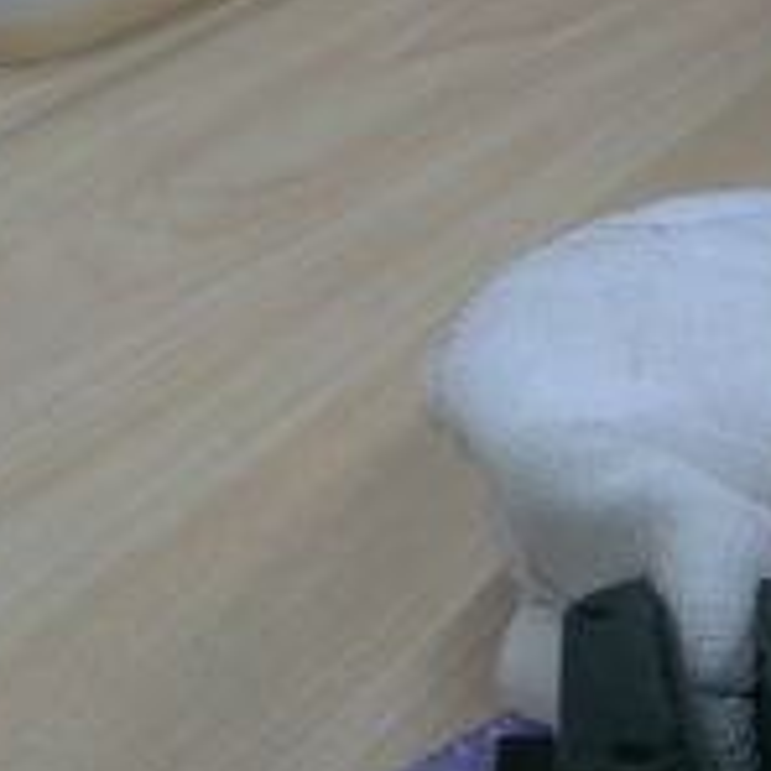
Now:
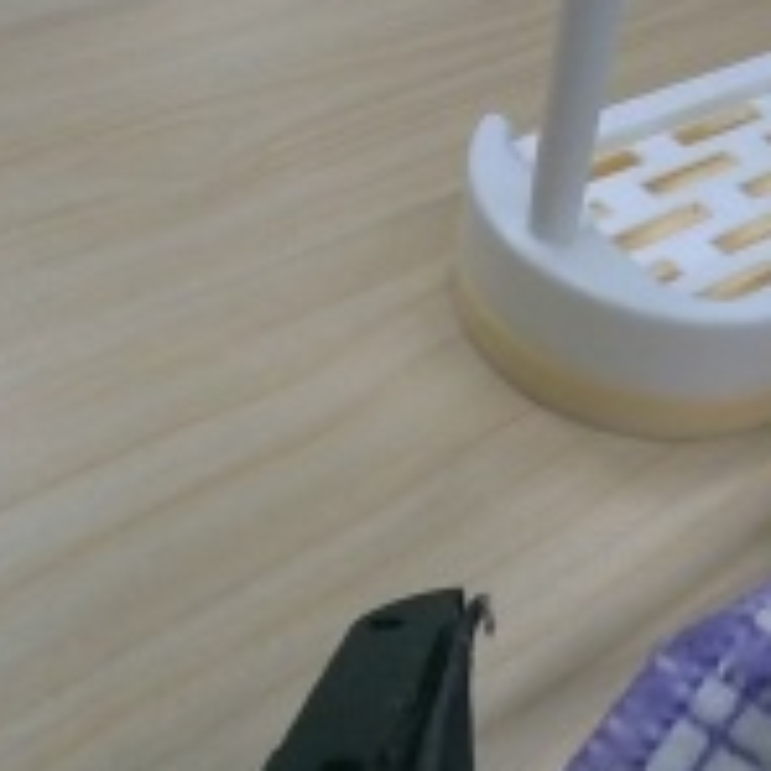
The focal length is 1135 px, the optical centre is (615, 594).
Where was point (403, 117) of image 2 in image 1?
out of view
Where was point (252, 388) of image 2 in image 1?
out of view
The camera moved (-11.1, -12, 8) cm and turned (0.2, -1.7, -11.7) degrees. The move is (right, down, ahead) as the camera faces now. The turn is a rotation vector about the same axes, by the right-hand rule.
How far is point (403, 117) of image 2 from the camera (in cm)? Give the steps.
Match in image 1: out of view, so can't triangulate
Depth ≈ 21.9 cm
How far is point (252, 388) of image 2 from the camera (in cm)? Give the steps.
Match in image 1: out of view, so can't triangulate
Depth ≈ 17.2 cm
